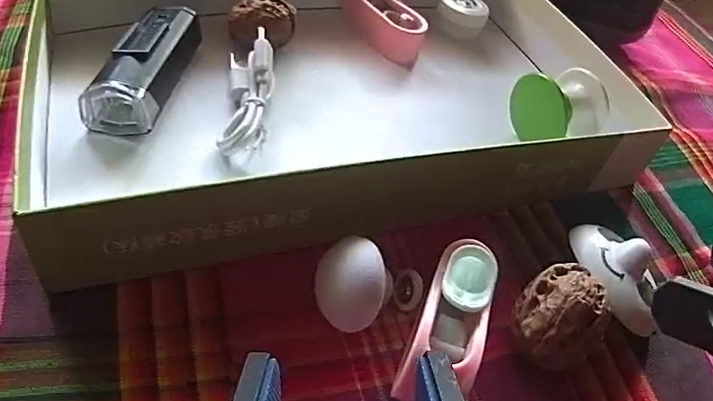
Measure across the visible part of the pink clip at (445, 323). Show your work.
Real size ≈ 1.9 cm
Edges: (419, 314), (486, 339)
Size in the image = √((486 - 419)² + (339 - 314)²) = 72 px
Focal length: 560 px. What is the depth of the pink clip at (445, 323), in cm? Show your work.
Distance from the camera = focal length · real size / size in the image = 560 · 1.9 / 72 = 14.8 cm
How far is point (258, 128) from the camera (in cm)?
19.9
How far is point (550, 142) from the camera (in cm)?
17.5
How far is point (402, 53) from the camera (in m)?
0.247
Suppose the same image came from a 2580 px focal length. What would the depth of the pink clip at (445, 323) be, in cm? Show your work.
Distance from the camera = focal length · real size / size in the image = 2580 · 1.9 / 72 = 68.1 cm
